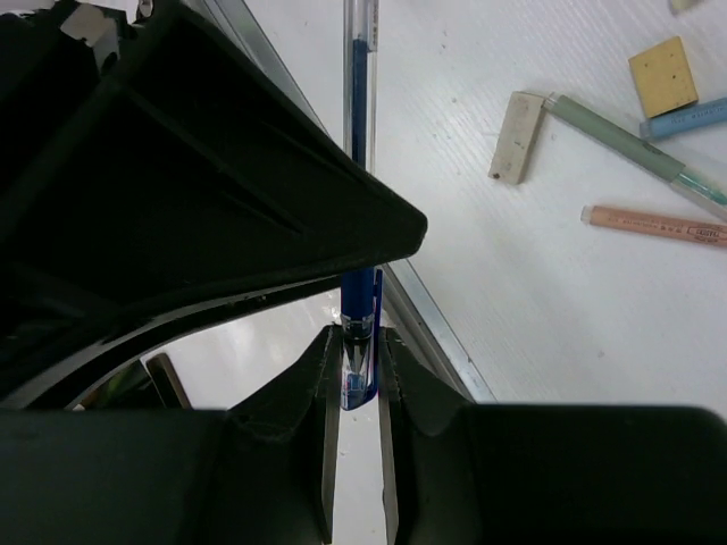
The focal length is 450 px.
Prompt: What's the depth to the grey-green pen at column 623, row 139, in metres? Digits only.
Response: 0.24

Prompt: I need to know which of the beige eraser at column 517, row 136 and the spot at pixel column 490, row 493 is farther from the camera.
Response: beige eraser at column 517, row 136

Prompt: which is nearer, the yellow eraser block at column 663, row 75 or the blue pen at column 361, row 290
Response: blue pen

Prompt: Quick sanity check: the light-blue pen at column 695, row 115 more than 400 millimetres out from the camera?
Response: No

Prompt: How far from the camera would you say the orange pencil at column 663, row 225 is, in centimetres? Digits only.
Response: 24

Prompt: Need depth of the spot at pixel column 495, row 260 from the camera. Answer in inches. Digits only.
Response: 13

